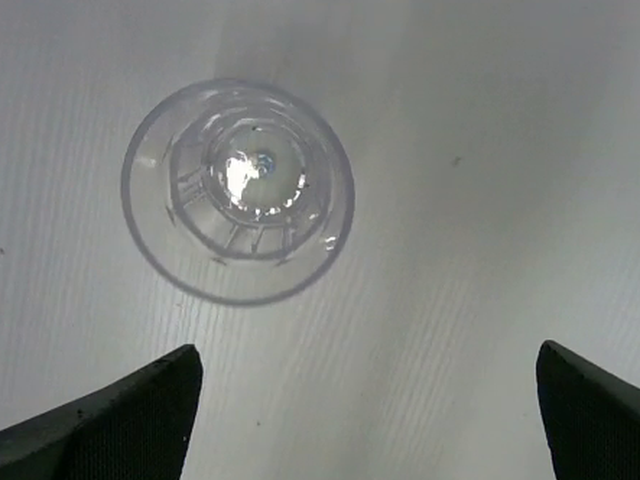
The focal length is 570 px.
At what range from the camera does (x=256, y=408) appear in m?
0.335

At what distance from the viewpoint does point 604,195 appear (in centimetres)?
30.7

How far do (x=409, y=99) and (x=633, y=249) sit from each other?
0.515 feet

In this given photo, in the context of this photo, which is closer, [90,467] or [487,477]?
[90,467]

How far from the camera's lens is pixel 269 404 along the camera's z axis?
13.19 inches

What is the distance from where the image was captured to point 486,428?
1.114 feet

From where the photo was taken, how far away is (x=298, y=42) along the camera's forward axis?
0.290m

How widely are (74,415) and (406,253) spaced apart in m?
0.234

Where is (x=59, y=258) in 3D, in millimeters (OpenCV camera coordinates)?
(-138, 10, 315)

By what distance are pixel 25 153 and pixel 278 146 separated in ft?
0.418

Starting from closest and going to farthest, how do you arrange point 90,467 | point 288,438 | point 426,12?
point 90,467 < point 426,12 < point 288,438

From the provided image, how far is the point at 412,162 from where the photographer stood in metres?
0.303

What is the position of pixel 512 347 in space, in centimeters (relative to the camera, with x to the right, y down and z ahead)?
(11.5, 6.4, 32.7)

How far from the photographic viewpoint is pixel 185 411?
13.8cm

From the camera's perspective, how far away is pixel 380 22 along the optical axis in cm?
28.8

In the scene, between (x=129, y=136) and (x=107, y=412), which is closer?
(x=107, y=412)

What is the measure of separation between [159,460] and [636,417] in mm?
94

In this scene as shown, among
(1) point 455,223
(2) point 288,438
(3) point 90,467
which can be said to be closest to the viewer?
(3) point 90,467

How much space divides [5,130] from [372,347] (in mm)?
222

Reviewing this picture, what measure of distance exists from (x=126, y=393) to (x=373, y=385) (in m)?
0.241

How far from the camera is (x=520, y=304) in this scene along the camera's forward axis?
32.1cm

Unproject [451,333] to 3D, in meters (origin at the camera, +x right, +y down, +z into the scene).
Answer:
(0.077, 0.055, 0.325)

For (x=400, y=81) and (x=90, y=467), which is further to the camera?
(x=400, y=81)
